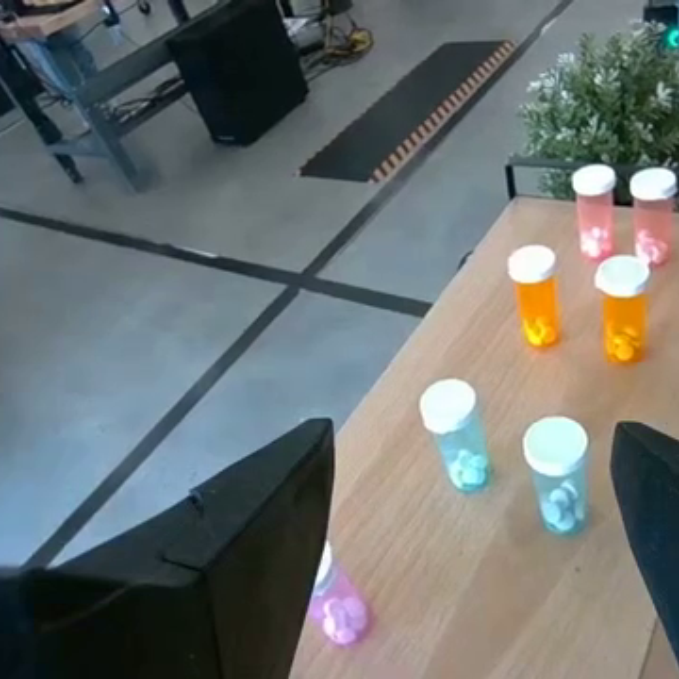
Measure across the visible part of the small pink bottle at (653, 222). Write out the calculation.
Physical span ~ 6.5 cm
Edge pixels: (653, 168), (653, 266)
Span in pixels = 266 - 168 = 98 px
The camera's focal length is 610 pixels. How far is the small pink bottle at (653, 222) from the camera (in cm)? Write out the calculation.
Distance from the camera = focal length * physical span / span in pixels = 610 * 6.5 / 98 = 40.5 cm
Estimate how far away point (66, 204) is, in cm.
313.7
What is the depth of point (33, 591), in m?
0.034
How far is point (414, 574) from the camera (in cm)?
29.2
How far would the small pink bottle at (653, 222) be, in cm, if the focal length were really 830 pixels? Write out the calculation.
Distance from the camera = focal length * physical span / span in pixels = 830 * 6.5 / 98 = 55.1 cm
